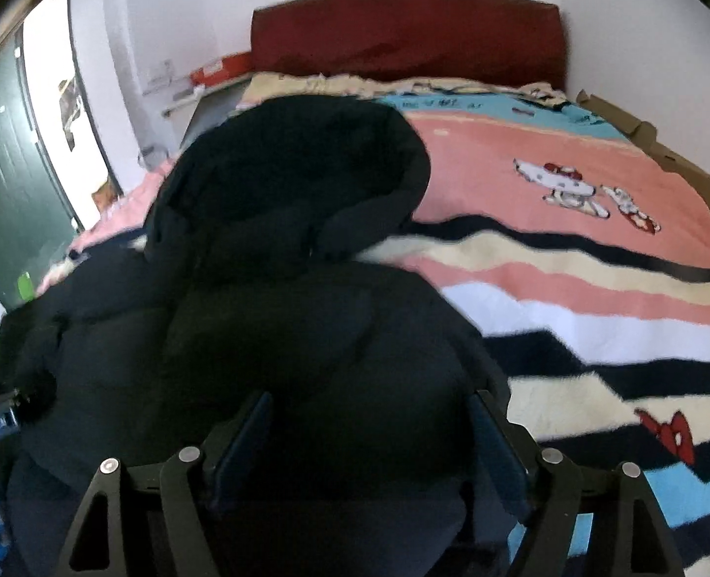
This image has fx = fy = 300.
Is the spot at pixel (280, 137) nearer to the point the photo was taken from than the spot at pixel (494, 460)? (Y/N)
N.
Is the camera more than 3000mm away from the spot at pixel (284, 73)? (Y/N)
N.
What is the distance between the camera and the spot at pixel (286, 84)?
The camera sees the spot at pixel (286, 84) at a depth of 1128mm.
